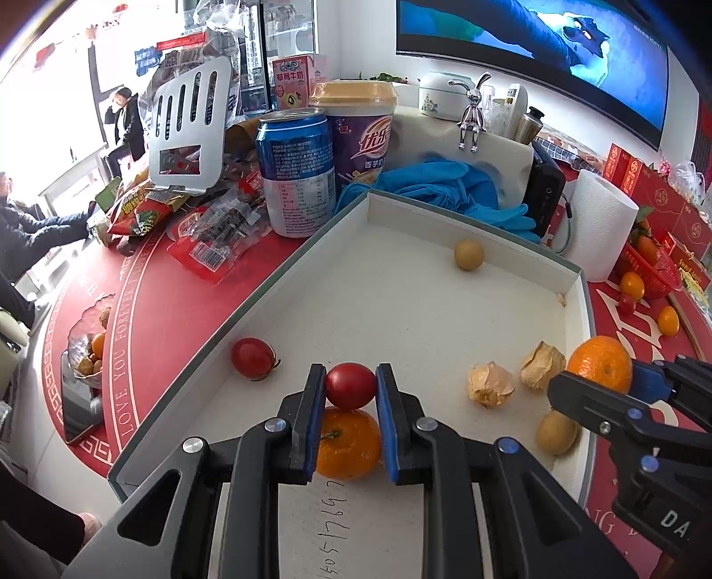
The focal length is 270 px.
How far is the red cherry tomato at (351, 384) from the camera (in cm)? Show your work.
Real size ≈ 2.0 cm
Opposite edges: (351, 362), (351, 409)
Size in the image = 409 − 362 = 47 px
Distance = focal length × real size ÷ size in the image = 270 × 2.0 ÷ 47 = 11.5 cm
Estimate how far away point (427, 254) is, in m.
0.221
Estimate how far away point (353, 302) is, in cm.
18.7
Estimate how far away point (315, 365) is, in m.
0.116
